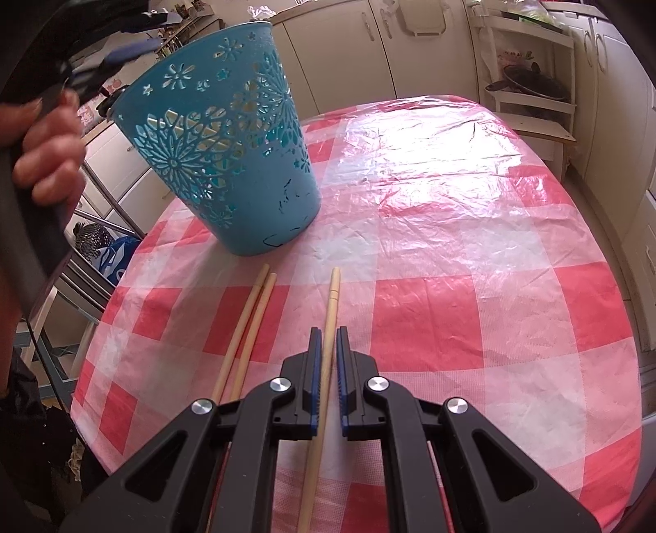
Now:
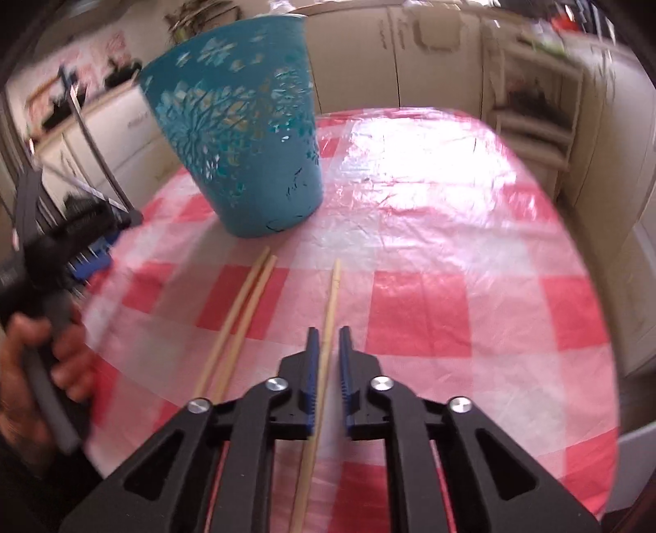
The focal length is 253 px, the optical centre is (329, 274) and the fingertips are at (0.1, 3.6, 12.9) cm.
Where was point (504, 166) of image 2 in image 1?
[507, 148]
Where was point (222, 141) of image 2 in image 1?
[202, 164]
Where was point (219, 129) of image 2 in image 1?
[198, 153]
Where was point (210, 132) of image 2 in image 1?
[189, 157]
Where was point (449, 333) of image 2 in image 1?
[458, 342]
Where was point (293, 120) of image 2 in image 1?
[273, 131]
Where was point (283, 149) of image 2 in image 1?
[267, 163]
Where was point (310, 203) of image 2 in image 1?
[306, 213]
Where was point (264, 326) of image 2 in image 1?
[268, 349]
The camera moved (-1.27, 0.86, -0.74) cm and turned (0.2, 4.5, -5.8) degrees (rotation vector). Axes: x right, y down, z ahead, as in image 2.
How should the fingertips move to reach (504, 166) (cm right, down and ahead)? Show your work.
Same point in image 1: (507, 148)
Lens distortion: too large to triangulate
Depth by eye ~ 20.6 cm
Right of the camera ~ 18.9 cm
Down from the camera ~ -11.7 cm
From the fingertips = (right, down, depth) - fingertips = (18.9, -11.7, 20.6) - (0.1, 3.6, 12.9) = (18.8, -15.3, 7.7) cm
If I closed now, would that point be between the fingertips? no
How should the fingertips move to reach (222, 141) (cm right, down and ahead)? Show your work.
Same point in image 1: (202, 164)
Lens distortion: large, but it mostly cancels out here
Without the rotation = (202, 164) rotated by (-0.2, -4.5, 5.8) degrees = (189, 147)
Disparity in x = 189 - 222 = -33 px
Pixels from centre = 189 - 329 = -140 px
Depth = (focal length * move right - pixels from centre * move ahead) / disparity = (253 * (-1.27) - (-140) * (-0.74)) / (-33) = (-321.31 - 103.6) / (-33) = -424.91 / (-33) = 12.9 cm
Right of the camera ~ -6.6 cm
Down from the camera ~ -8.1 cm
From the fingertips = (right, down, depth) - fingertips = (-6.6, -8.1, 12.9) - (0.1, 3.6, 12.9) = (-6.7, -11.7, 0.0) cm
If I closed now, would that point be between the fingertips? no
